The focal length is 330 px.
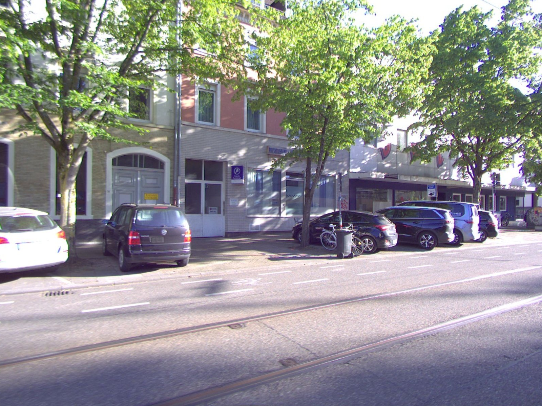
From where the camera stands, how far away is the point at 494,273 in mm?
8087

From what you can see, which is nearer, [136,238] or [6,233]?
[6,233]

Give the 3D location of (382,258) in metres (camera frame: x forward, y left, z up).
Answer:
(10.65, -3.49, -1.69)

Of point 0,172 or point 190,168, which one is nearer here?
point 0,172

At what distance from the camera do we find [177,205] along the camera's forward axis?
14558mm

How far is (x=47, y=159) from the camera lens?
1191cm

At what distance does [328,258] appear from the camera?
10.8 metres

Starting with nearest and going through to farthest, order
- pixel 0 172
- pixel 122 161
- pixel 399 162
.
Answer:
pixel 0 172 → pixel 122 161 → pixel 399 162

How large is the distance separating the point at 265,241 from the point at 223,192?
3568 millimetres

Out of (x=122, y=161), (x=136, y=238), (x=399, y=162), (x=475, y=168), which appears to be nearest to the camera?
(x=136, y=238)

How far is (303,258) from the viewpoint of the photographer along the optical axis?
1059 cm

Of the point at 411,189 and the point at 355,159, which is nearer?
the point at 355,159

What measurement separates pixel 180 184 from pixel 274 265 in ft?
23.3

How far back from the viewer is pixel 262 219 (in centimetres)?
1707

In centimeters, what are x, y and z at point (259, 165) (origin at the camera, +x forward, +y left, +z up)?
(1709, 58, 184)

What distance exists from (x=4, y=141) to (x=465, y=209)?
1850cm

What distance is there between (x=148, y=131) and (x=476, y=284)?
41.2 ft

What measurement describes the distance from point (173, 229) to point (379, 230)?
24.6ft

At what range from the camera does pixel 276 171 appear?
58.6 ft

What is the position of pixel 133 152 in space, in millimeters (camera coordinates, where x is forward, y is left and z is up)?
(13822, 5831, 2049)

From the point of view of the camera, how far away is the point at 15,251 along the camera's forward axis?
6.35 meters

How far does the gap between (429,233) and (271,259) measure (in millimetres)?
7249

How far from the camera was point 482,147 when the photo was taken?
21.2m
